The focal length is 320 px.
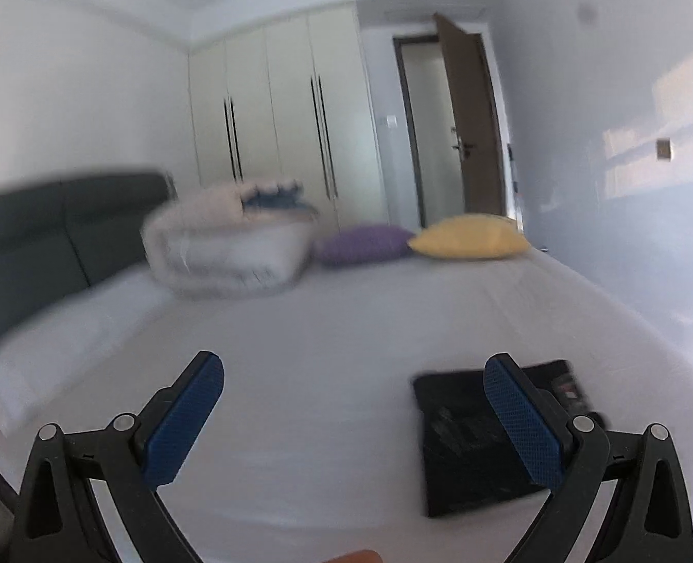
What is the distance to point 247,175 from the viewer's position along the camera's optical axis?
2683mm

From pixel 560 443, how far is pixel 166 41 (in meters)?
3.31

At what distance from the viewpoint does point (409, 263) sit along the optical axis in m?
1.29

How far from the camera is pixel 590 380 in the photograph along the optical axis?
456mm

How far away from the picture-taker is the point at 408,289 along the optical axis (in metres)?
1.05

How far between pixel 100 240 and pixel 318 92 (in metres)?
2.06

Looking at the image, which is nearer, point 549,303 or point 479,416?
point 479,416

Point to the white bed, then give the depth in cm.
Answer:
(322, 344), 81.6 cm

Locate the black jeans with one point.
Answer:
(471, 442)

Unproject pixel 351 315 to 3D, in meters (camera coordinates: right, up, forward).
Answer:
(0.016, -0.101, 0.949)

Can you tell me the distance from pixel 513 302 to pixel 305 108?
2378 mm

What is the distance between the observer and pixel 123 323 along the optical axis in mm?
1018

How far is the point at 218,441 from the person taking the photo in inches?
19.86

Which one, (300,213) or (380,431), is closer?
(380,431)

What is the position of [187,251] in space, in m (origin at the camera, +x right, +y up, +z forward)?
(-0.633, 0.114, 1.150)

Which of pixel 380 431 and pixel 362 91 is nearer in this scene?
pixel 380 431

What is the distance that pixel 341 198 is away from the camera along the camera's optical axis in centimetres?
271.2

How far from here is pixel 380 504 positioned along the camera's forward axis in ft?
1.19

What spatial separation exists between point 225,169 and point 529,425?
3.04m
